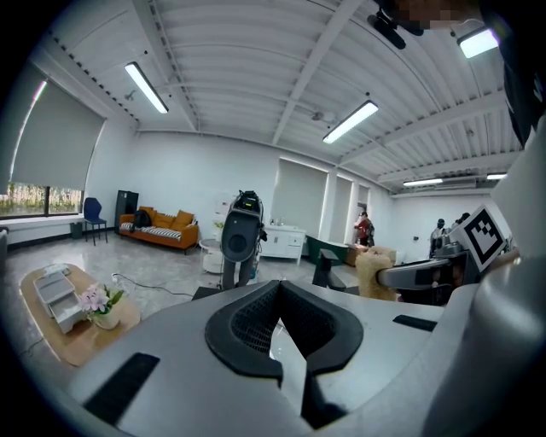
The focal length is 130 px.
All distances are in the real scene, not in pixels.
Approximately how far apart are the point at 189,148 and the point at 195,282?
115.22 inches

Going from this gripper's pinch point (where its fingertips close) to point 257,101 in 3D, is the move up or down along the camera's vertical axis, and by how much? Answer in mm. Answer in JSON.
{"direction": "up", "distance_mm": 2036}

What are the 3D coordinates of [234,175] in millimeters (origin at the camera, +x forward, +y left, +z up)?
(2874, 1010, 983)

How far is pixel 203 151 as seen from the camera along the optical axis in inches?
104.58

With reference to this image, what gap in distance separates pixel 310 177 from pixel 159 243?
394.3 cm

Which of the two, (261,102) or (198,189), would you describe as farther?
(198,189)

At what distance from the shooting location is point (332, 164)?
351.9cm

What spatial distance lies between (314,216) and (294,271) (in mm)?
1701

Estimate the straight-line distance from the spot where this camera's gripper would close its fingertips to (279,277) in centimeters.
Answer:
220.5

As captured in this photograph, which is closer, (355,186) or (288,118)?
(288,118)

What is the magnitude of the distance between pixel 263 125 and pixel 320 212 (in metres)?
2.63

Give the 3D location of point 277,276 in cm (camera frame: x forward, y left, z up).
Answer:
(209.5, -0.4, -101.7)

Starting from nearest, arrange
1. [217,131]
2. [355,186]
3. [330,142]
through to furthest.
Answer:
[330,142], [217,131], [355,186]

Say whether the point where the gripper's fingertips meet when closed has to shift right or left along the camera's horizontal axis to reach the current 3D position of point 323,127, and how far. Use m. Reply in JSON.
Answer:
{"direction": "right", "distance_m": 0.910}

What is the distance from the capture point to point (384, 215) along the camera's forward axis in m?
4.08

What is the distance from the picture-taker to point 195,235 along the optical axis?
2.53 m

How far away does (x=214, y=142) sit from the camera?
271.1cm

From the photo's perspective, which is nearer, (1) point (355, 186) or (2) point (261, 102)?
(2) point (261, 102)

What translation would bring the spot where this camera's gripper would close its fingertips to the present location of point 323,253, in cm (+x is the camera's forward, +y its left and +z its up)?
(28.8, -14.1, -6.5)

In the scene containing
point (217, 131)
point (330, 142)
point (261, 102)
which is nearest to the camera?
point (261, 102)

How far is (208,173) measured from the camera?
2.72 metres

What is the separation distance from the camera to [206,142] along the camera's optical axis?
8.734 feet

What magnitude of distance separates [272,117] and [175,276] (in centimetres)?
312.5

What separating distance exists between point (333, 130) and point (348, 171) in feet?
7.22

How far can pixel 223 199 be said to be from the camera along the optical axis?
2.81 metres

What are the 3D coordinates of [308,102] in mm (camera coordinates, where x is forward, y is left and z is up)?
(1657, -496, 1841)

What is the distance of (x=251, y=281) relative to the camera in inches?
71.90
